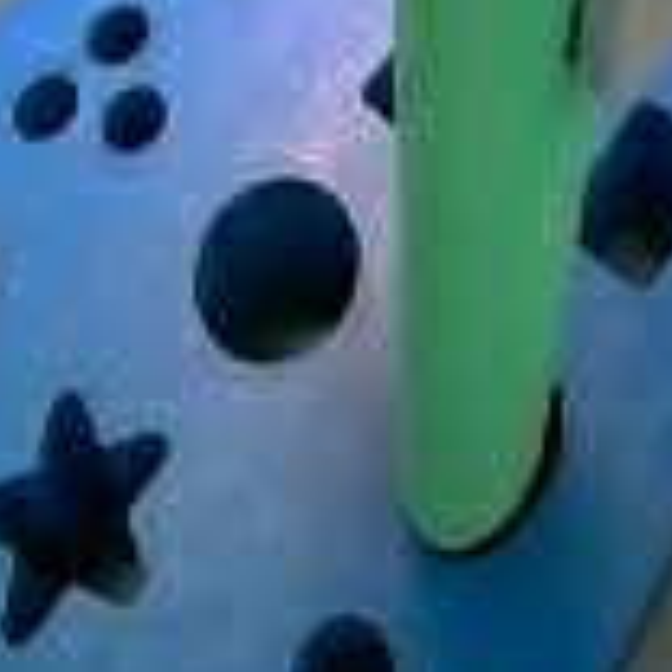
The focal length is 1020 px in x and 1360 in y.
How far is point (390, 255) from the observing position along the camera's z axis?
26.6 cm

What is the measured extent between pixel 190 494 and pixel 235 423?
0.053 feet

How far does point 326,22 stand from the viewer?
299 millimetres

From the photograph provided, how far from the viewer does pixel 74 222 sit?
28.2 cm

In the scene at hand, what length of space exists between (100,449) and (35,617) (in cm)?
3.2

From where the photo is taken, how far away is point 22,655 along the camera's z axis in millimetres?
240

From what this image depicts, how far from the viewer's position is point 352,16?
299 millimetres

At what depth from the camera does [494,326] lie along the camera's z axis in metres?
0.171

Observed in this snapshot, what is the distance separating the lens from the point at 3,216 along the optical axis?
0.938 feet

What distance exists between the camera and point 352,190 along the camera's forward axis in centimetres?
27.5

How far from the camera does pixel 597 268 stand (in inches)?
10.09

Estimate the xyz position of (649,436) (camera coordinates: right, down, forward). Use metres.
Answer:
(0.075, 0.018, 0.239)

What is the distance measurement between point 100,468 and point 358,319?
0.074 meters

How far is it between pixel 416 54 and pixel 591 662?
0.416ft

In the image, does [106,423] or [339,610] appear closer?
[339,610]

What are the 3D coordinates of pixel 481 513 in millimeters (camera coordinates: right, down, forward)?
(32, 28, 221)

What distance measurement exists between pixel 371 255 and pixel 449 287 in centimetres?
10.2

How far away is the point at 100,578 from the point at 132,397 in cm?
4.8

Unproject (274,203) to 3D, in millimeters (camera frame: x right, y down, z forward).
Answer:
(-16, -28, 286)
